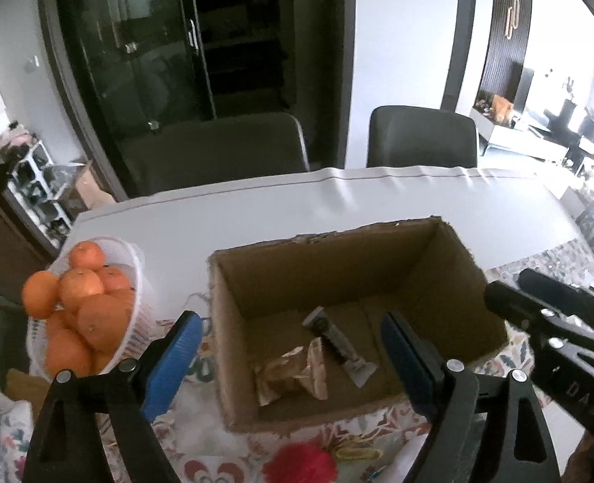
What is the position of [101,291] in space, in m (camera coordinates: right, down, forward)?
(-0.262, 0.066, 0.260)

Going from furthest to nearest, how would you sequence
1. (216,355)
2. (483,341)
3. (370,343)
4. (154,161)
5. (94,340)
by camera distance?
(154,161) → (370,343) → (94,340) → (483,341) → (216,355)

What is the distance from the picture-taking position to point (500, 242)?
0.399m

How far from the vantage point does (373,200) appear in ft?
1.543

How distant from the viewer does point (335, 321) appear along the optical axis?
31.6cm

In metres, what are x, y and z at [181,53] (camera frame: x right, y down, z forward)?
(-0.566, -0.945, 0.908)

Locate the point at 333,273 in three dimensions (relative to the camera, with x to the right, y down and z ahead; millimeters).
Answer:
(39, 33, 263)

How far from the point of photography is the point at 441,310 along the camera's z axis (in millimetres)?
252

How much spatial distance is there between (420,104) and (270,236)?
1.364 meters

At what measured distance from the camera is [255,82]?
1241mm

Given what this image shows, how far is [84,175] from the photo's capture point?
1091 millimetres

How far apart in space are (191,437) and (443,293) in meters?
0.349

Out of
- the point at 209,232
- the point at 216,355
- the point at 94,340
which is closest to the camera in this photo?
the point at 216,355

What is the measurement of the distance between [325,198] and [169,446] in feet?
1.577

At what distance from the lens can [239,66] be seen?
1.140m

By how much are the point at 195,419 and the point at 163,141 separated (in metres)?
0.512

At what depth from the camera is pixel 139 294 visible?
0.271m

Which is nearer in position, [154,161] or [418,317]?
[418,317]

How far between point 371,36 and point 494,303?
1308mm

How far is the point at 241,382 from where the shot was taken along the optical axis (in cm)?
19.4

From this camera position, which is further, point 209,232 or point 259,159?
point 259,159

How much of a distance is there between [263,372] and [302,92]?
4.877 ft

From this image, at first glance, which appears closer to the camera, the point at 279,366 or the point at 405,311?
the point at 279,366
